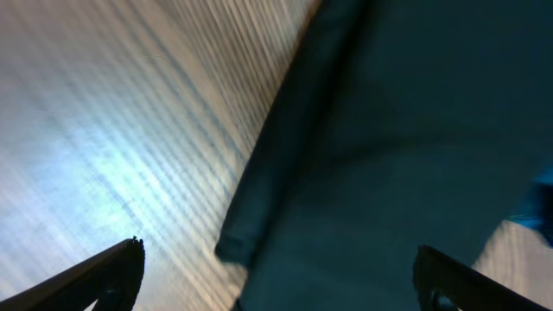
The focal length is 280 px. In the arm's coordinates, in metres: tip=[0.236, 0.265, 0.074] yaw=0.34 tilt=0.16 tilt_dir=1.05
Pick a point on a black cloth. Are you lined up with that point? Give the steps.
Black cloth: at (402, 155)
Spot straight below the gripper: (262, 180)
Offset right in the picture ~ 0.065 m
Offset up in the picture ~ 0.021 m
Picture right, in the arm's axes = (cos(yaw), sin(yaw)) = (cos(0.34), sin(0.34)) = (0.943, 0.333)
Picture up, in the arm's axes = (-sin(yaw), cos(yaw)) = (-0.333, 0.943)
Move = offset right * picture right + offset up * picture up = 0.065 * (0.943, 0.333) + 0.021 * (-0.333, 0.943) = (0.054, 0.041) m
Target = tip + move = (0.236, 0.265) + (0.054, 0.041) = (0.290, 0.306) m
Length of the move = sqrt(0.054**2 + 0.041**2) = 0.068 m
Lined up (within 0.02 m)? 0.068 >= 0.02, so no
